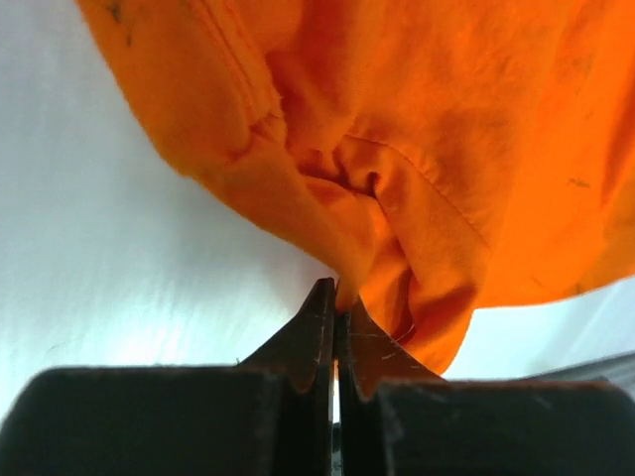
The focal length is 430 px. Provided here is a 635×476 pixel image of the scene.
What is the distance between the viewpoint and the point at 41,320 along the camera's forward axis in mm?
124

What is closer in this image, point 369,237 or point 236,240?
point 236,240

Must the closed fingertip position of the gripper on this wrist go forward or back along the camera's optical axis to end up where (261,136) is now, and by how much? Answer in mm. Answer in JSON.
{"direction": "back", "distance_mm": 22}

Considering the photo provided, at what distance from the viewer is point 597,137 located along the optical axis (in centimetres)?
22.8

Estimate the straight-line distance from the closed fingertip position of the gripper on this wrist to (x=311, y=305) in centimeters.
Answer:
3.1

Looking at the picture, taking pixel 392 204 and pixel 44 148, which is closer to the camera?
pixel 44 148

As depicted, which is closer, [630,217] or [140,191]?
[140,191]

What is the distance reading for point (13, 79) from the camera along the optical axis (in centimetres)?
9.3

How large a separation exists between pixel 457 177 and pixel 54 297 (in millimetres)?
149

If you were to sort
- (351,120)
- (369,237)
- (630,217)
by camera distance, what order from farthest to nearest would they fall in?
(630,217) → (369,237) → (351,120)

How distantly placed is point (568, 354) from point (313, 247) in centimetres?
37.4

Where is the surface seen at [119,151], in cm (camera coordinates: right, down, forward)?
(-5.0, -2.2, 11.1)

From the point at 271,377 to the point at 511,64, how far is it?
6.40 inches

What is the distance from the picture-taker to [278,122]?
129mm

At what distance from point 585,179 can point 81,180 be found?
0.835 ft

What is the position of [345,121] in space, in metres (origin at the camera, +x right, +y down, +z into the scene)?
(0.009, -0.038, 0.140)

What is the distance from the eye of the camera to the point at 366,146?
0.499ft

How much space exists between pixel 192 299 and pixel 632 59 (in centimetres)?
24.0

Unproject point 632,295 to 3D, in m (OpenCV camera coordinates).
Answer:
(0.316, 0.057, 0.413)

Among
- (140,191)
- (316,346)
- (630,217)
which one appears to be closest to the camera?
(316,346)

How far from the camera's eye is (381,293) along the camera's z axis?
187mm

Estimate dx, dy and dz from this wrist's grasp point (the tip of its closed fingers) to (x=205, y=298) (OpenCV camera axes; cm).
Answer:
(-4.4, 0.2, 0.0)

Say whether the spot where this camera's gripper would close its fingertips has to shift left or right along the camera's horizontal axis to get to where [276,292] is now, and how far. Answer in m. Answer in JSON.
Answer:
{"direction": "left", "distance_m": 0.022}

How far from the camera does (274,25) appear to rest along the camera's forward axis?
0.383ft

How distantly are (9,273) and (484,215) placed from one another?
173 mm

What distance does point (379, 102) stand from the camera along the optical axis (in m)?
0.147

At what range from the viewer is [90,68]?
9.9 centimetres
